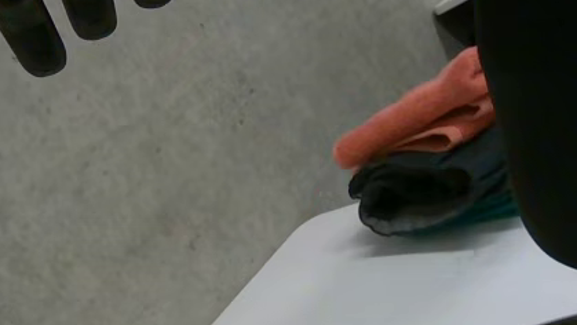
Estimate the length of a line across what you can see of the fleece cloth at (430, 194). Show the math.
Real size ≈ 8.3 cm
Edges: (422, 153), (438, 228)
Size in pixels = sqrt((438 - 422)^2 + (228 - 153)^2) = 77 px
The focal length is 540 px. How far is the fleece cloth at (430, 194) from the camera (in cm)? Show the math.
Distance from the camera = focal length * real size / size in pixels = 540 * 8.3 / 77 = 58.2 cm
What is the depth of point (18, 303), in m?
0.61
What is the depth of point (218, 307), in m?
0.80
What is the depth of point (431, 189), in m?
0.56
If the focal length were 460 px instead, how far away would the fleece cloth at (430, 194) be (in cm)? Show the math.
Distance from the camera = focal length * real size / size in pixels = 460 * 8.3 / 77 = 49.6 cm
